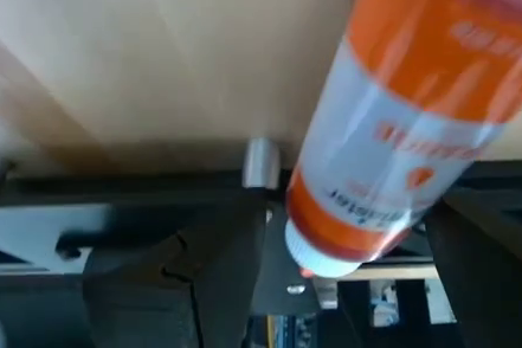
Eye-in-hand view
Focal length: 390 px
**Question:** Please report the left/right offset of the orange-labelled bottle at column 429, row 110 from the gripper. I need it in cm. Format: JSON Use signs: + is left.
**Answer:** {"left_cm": -1.0}

